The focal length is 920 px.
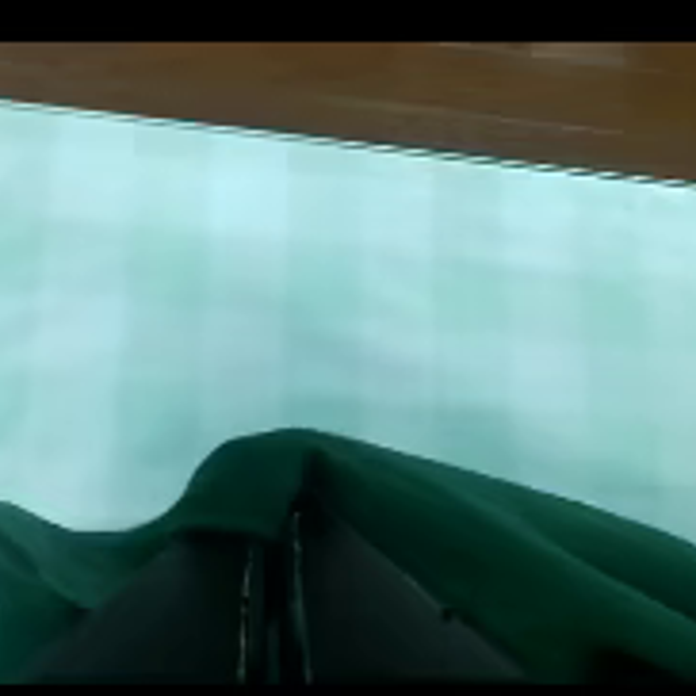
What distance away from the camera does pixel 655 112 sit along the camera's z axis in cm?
52.8

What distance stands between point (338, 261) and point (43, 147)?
6.10 inches

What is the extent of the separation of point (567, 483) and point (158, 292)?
21.8 centimetres

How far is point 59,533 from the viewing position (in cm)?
39.3

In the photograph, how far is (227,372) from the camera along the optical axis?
1.415 feet

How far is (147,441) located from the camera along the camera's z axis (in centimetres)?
41.3

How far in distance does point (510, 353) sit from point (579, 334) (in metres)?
0.040

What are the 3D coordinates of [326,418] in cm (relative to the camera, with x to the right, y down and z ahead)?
(-1.0, 3.4, 43.5)

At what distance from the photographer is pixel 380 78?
496mm

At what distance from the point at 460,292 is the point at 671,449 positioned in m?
0.131

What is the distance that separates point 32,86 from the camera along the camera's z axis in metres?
0.452

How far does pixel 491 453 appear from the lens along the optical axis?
0.448 metres

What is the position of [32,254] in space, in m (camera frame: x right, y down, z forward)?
(-0.149, -0.045, 0.428)

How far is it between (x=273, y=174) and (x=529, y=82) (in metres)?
0.156

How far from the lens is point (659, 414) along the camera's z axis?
0.475 m

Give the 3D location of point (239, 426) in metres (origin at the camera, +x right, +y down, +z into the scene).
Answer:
(-0.051, 0.036, 0.424)

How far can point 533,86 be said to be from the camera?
0.515 metres

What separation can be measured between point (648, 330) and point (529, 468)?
103mm
